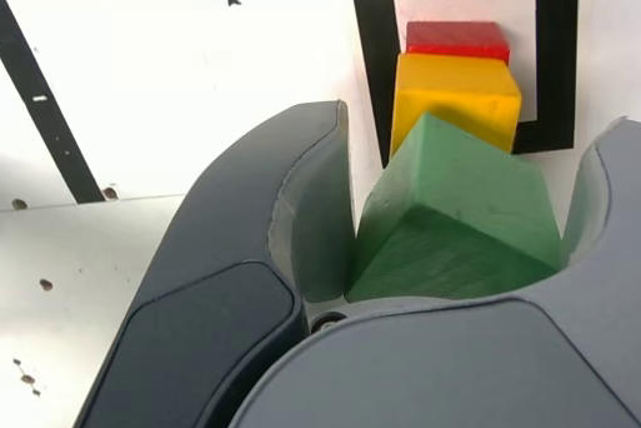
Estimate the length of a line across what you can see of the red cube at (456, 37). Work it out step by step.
Real size ≈ 4.3 cm
Opposite edges: (407, 32), (508, 43)
Size in the image = √((508 − 407)² + (43 − 32)²) = 102 px
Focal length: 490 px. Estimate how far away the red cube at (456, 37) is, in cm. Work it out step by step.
Distance from the camera = focal length × real size ÷ size in the image = 490 × 4.3 ÷ 102 = 20.7 cm
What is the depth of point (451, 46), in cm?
18.9
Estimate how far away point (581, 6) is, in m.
0.21
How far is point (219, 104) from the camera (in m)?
0.26
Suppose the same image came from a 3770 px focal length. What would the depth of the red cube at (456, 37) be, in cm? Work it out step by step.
Distance from the camera = focal length × real size ÷ size in the image = 3770 × 4.3 ÷ 102 = 158.9 cm
